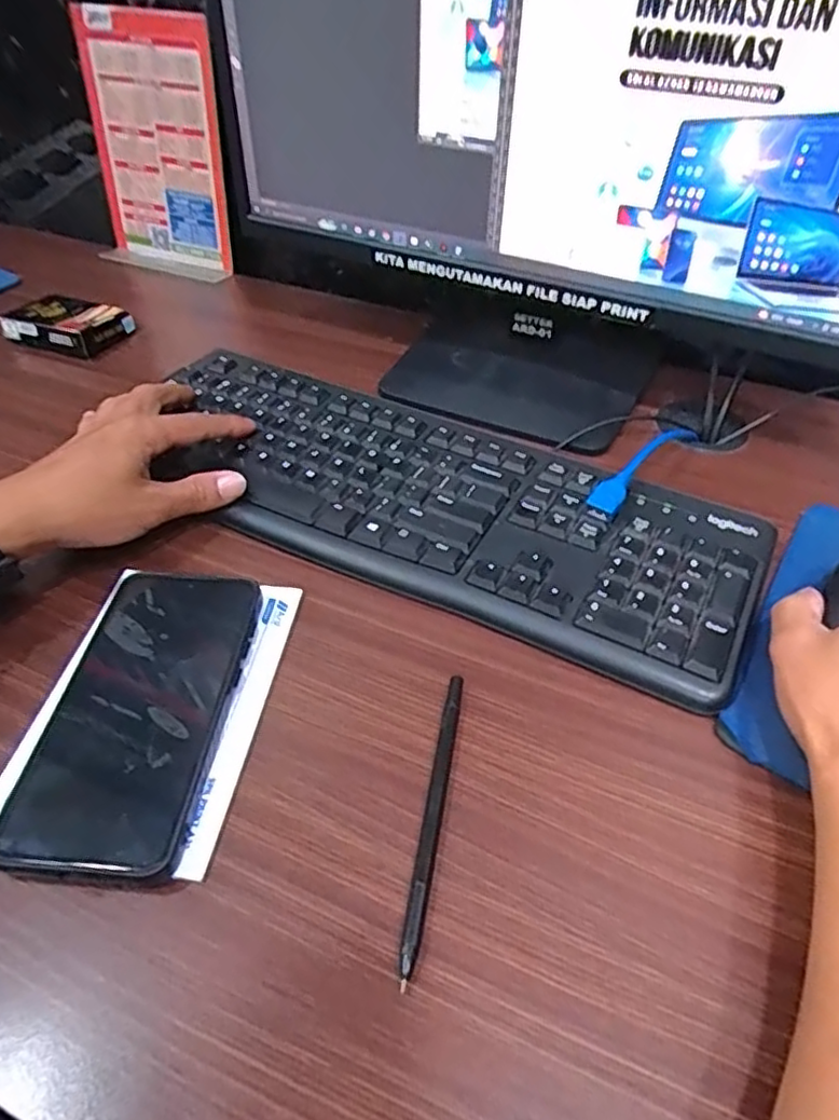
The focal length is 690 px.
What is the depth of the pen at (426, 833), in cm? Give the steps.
Opposite edges: (457, 675), (402, 992)
Real span across the view ≈ 14.2 cm
Span in pixels = √((457 − 402)² + (992 − 675)²) = 322 px
Depth = focal length × real span ÷ span in pixels = 690 × 14.2 ÷ 322 = 30.4 cm
